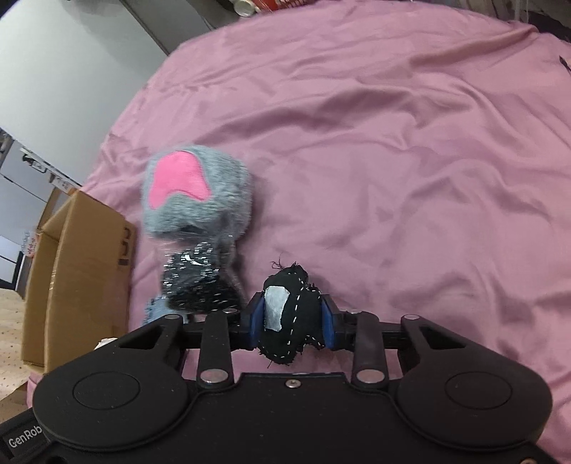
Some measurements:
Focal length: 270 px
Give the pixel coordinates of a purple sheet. <392, 160>
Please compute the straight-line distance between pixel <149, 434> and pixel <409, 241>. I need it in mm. Approximately 164 millimetres
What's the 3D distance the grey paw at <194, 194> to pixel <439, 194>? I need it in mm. Approximately 161 millimetres
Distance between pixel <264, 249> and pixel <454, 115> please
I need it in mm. Approximately 191 millimetres
